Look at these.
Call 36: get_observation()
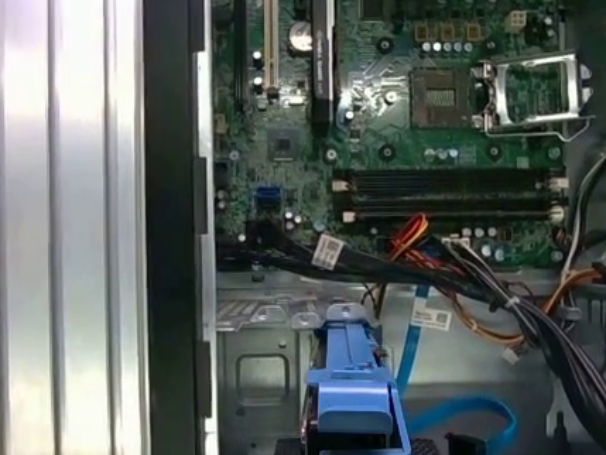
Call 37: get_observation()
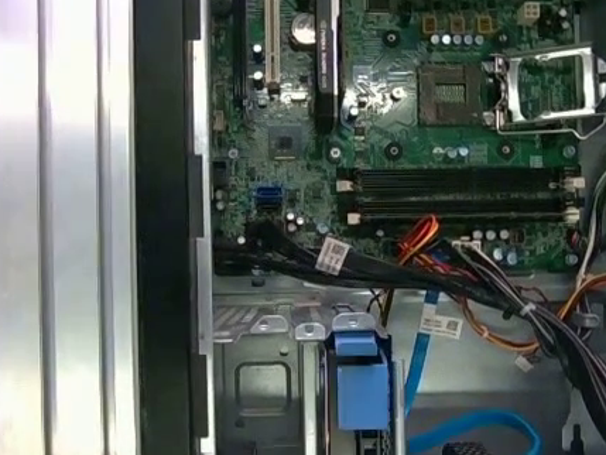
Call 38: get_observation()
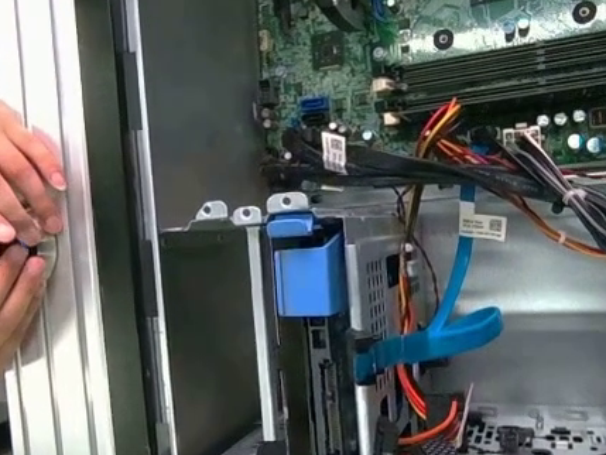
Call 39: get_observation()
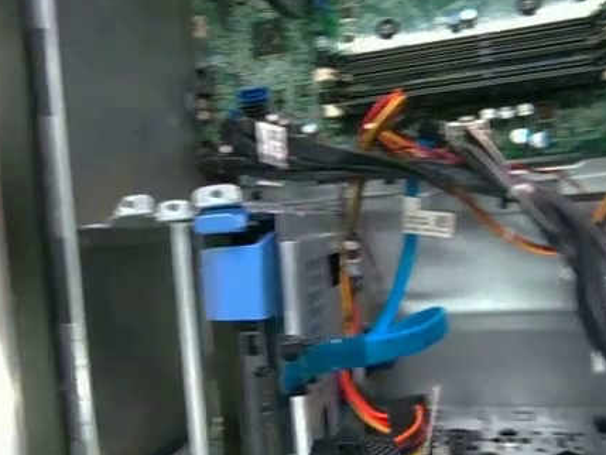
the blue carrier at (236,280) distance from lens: 19.7 cm
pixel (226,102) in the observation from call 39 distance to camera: 34.8 cm
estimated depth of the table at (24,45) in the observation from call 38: 48.6 cm
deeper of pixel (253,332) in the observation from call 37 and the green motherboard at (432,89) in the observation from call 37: the green motherboard at (432,89) in the observation from call 37
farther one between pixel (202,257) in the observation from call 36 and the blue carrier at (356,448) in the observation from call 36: pixel (202,257) in the observation from call 36
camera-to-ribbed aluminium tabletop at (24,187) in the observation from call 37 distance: 38.4 cm
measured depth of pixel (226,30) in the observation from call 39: 34.7 cm
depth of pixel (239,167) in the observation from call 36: 38.5 cm
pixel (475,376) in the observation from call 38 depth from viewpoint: 34.0 cm
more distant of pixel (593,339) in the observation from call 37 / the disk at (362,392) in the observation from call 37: pixel (593,339) in the observation from call 37
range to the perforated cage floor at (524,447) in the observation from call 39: 28.3 cm
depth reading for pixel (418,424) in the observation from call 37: 37.8 cm
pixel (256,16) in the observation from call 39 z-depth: 34.2 cm
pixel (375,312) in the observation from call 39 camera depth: 30.6 cm
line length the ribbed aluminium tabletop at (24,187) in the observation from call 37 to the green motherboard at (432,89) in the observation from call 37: 28.2 cm
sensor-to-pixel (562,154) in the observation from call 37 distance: 37.0 cm
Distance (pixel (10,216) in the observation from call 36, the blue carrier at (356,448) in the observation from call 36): 35.4 cm
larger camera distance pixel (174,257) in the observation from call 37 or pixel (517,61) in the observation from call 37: pixel (517,61) in the observation from call 37
